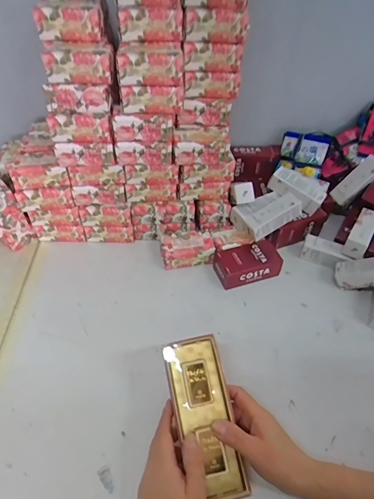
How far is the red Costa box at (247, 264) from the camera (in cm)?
61.2
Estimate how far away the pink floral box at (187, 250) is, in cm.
63.2
